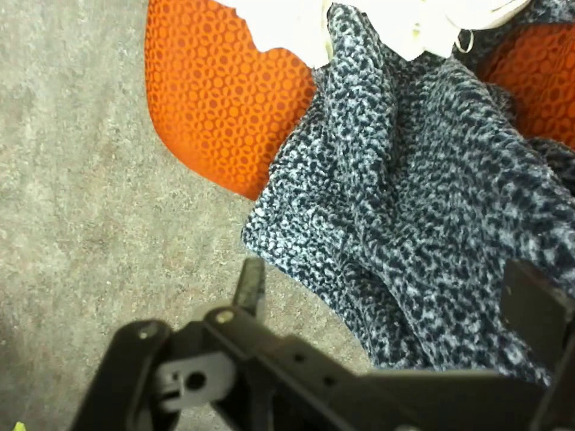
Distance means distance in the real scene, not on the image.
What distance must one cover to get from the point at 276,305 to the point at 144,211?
1.754ft

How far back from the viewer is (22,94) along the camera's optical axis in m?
1.236

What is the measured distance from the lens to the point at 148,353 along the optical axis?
100mm

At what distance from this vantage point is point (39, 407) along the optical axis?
81.09 inches

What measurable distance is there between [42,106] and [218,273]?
71.1cm

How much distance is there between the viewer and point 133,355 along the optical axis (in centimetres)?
9.9

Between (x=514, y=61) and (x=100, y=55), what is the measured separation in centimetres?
103.3

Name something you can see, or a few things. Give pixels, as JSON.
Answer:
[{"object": "cloth", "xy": [438, 197]}]

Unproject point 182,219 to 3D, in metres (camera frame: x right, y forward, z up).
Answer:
(-0.326, 1.378, -0.014)

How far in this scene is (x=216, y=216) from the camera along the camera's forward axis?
53.25 inches

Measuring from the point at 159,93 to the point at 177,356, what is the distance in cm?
58.0

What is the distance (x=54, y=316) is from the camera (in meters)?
1.701

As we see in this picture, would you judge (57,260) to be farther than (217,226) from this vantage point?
Yes

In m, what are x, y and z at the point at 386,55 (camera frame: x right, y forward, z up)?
(0.092, 0.406, 0.148)

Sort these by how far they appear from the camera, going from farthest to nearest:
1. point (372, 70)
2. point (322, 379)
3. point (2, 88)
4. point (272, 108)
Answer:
point (2, 88)
point (272, 108)
point (372, 70)
point (322, 379)

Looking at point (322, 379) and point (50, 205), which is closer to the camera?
point (322, 379)

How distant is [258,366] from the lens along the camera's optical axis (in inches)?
3.62

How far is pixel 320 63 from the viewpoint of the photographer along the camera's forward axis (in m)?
0.427
